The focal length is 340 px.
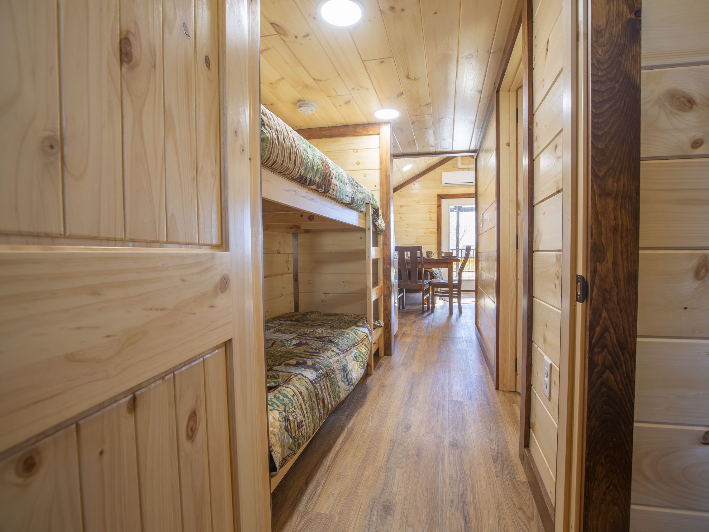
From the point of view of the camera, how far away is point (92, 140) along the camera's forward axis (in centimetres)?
42

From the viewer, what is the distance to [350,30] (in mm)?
1674

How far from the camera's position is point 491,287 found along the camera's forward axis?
2657 mm

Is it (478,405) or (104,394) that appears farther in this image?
(478,405)

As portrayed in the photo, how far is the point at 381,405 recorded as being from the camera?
6.59 ft

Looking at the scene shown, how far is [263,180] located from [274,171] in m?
0.10

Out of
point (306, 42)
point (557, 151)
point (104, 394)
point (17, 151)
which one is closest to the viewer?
point (17, 151)

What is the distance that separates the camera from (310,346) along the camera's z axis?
187 cm

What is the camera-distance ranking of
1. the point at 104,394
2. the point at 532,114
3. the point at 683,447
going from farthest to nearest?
the point at 532,114, the point at 683,447, the point at 104,394

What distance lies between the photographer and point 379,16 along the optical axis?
157 centimetres

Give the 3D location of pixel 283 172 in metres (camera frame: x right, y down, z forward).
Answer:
(-0.26, -0.35, 1.27)

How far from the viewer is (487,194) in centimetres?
286

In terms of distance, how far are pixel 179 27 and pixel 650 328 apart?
1101 mm

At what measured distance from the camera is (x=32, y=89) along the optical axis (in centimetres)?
36

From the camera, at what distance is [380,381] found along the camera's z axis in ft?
7.84

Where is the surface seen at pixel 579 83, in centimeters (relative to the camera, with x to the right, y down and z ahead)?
(52, -42, 76)

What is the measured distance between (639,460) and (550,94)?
104cm

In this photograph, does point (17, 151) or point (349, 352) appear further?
point (349, 352)

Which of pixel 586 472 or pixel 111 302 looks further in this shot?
pixel 586 472

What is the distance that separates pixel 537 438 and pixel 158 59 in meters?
1.56

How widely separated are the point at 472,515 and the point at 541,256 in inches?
36.8

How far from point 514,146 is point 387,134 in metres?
1.10

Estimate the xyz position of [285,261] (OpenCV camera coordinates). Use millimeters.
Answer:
(-597, -38, 3014)
